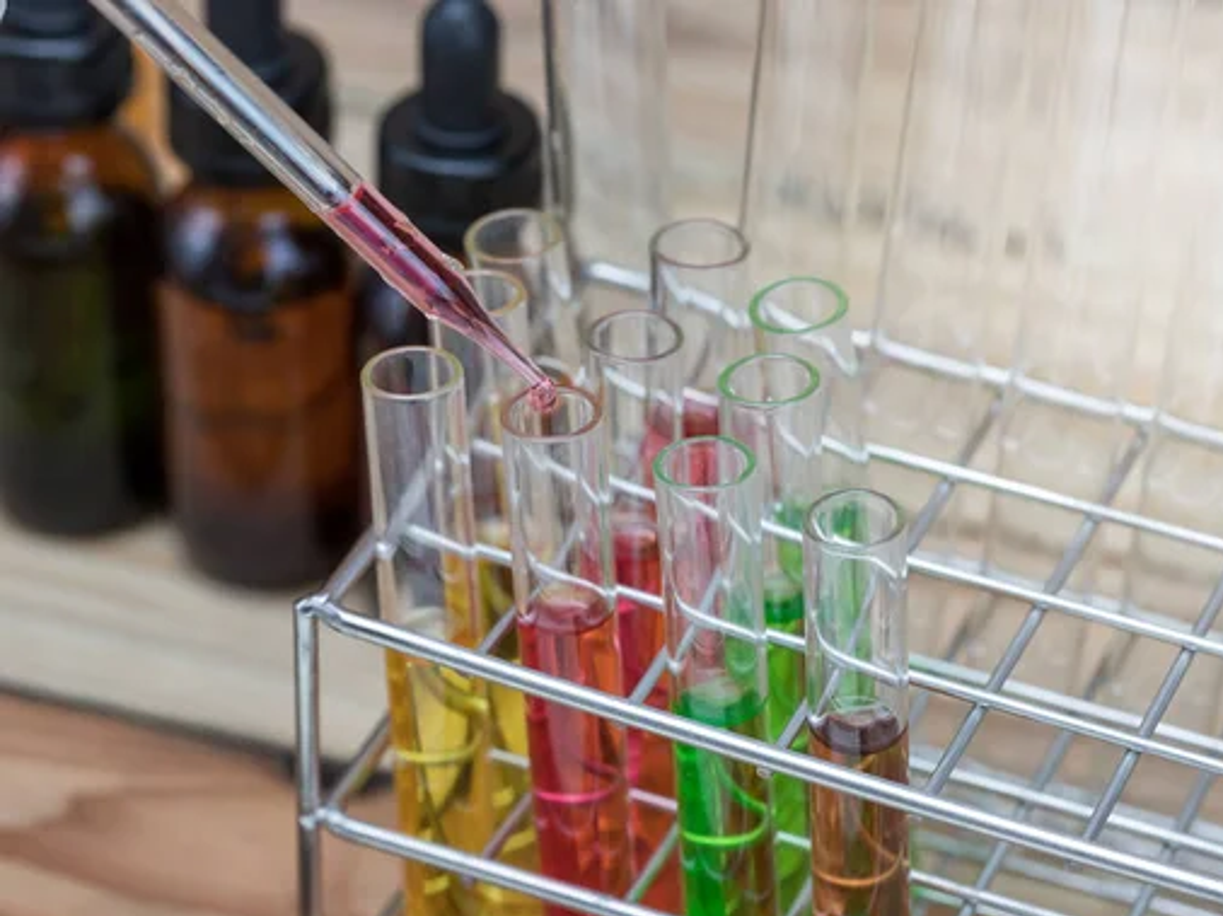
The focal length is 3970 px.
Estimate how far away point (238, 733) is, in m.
0.75
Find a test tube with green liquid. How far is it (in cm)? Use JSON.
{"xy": [789, 489], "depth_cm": 63.6}
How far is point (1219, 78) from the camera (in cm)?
64.0
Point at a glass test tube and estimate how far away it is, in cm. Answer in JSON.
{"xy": [499, 578], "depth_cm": 65.2}
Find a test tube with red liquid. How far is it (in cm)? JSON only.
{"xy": [634, 445], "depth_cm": 66.1}
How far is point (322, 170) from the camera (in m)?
0.60
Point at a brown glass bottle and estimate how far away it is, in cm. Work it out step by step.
Pixel: (259, 387)
Endpoints: (245, 189), (274, 586)
Size in pixels = sqrt((274 - 245)^2 + (586 - 189)^2) = 398 px
Physical size ≈ 7.7 cm
Distance = focal length * physical size / size in pixels = 3970 * 7.7 / 398 = 76.8 cm
